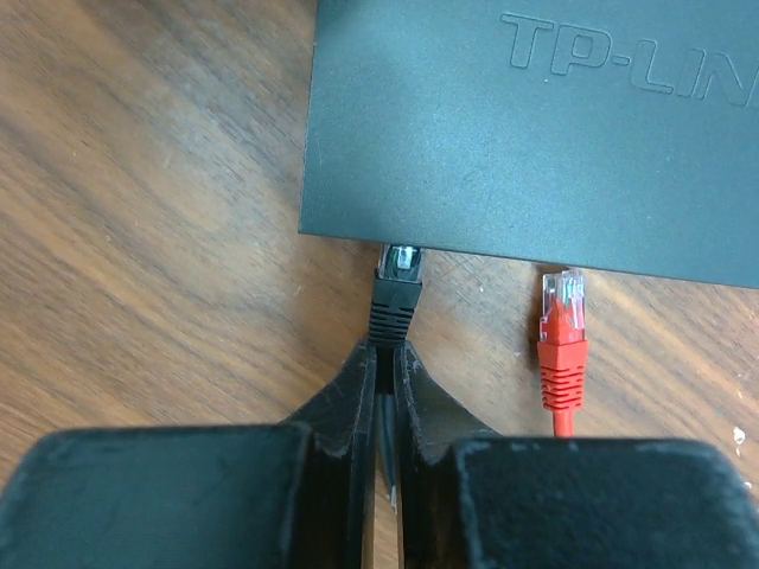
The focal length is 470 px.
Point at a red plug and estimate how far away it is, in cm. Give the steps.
Pixel: (562, 346)
Edges: (539, 353), (587, 353)
Size in pixels = 587 - 539 = 48 px
Real size: about 1.5 cm
Distance from the camera = focal length * real size / size in pixels = 470 * 1.5 / 48 = 14.7 cm
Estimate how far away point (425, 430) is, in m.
0.080
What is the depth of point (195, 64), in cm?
12.2
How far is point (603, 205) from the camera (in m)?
0.113
